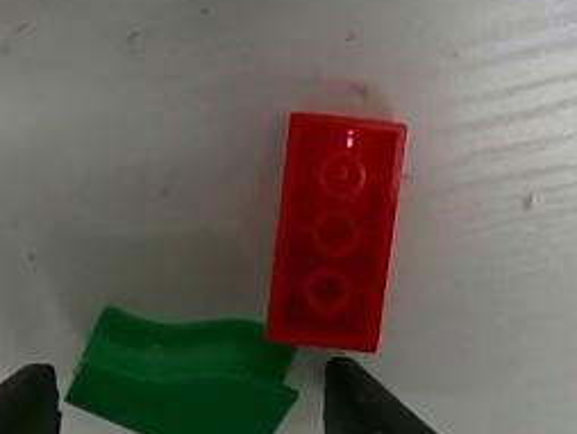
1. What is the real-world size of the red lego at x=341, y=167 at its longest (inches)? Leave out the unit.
1.2
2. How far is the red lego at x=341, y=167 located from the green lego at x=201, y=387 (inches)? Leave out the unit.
1.6
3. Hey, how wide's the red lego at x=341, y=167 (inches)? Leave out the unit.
0.6
